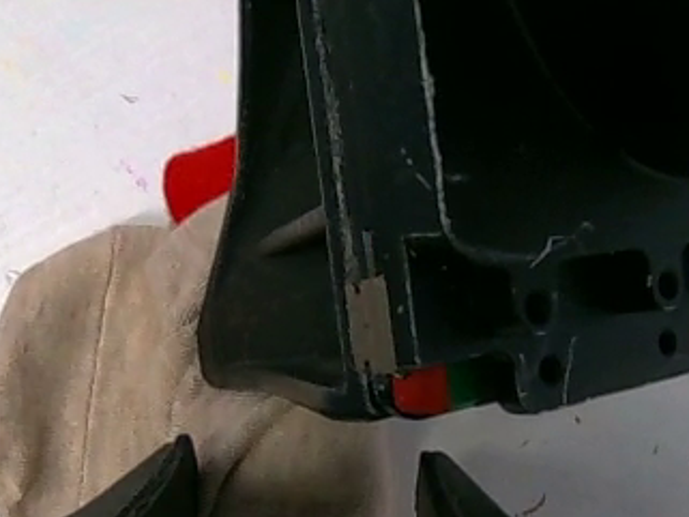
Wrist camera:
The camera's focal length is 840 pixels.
Query: how far left-right is the red fabric at (198, 174) relative to the hand
Result: 0.022 m to the left
Query: Along the gripper's pointing direction, would the beige sock at (93, 378) lie beyond a 0.071 m advance?
Result: no
Query: Is the red fabric at (198, 174) beyond where the jaws end up after a 0.021 m advance along their pointing direction?
Result: yes
Query: Is the beige sock at (93, 378) left or right of the gripper, and by how much?
Result: 0.047 m to the left
